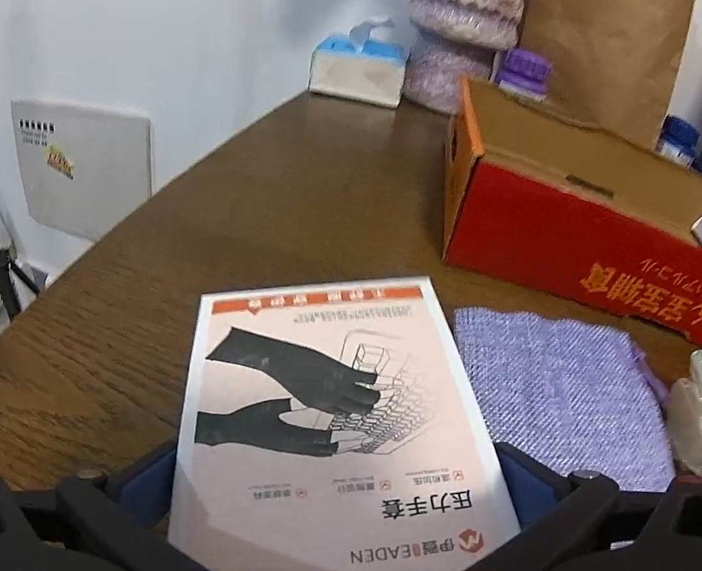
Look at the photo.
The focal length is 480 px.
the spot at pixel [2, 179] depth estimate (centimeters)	97
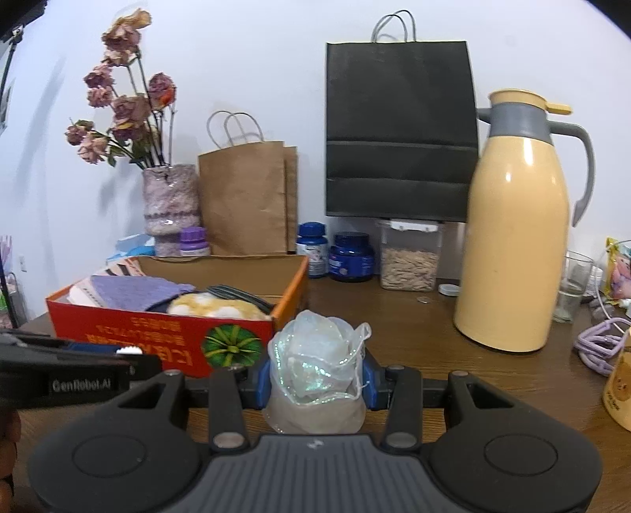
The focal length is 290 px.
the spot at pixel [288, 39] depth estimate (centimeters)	46
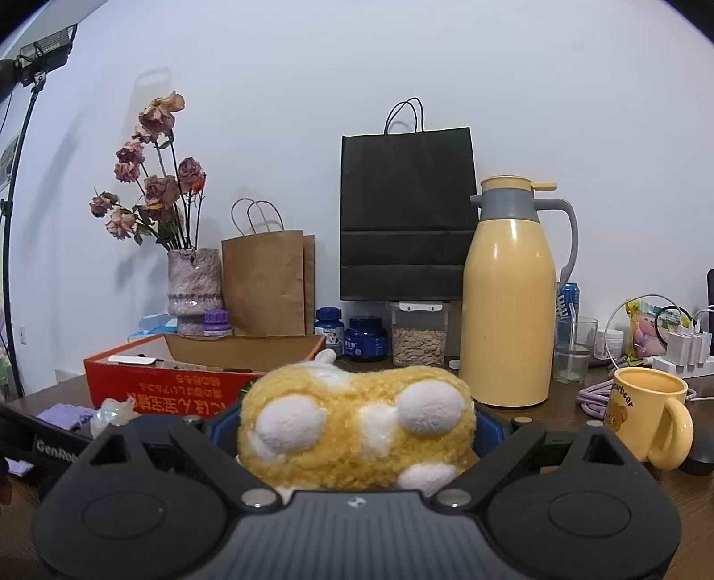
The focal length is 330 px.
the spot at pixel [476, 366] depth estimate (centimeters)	42
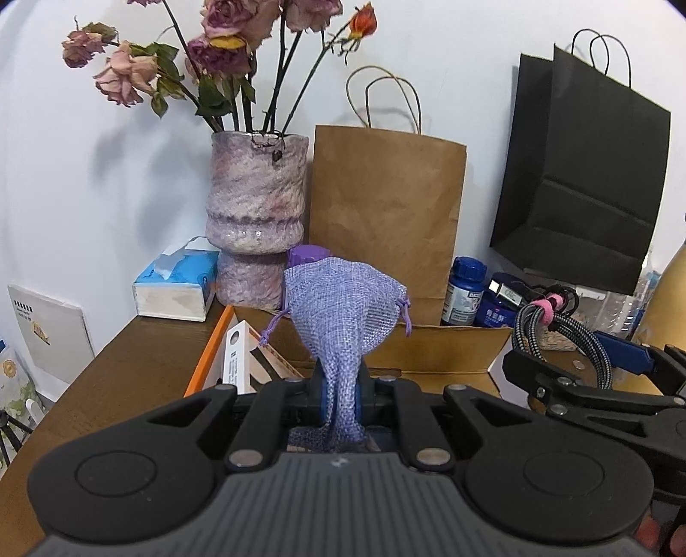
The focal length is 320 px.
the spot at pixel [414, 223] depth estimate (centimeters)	39
